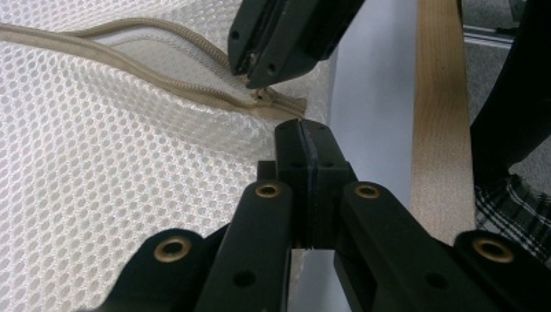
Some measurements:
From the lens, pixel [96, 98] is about 0.12 meters away.
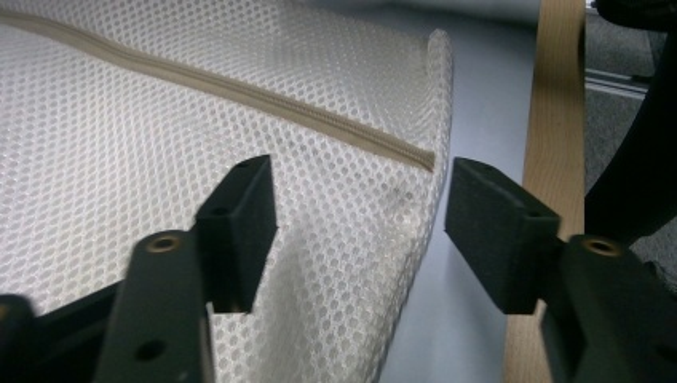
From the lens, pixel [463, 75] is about 0.17 meters away.
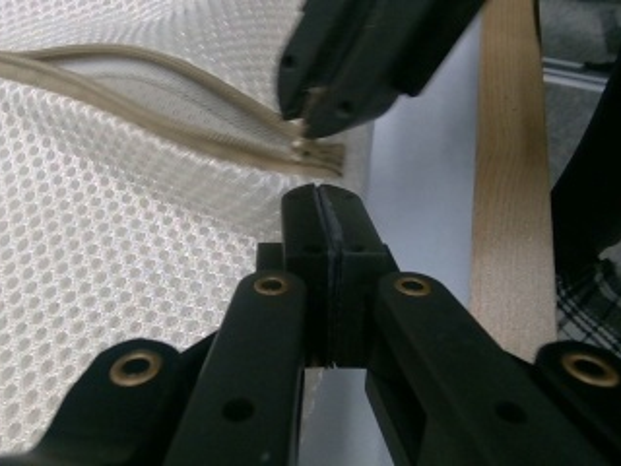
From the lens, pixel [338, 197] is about 0.08 meters away.
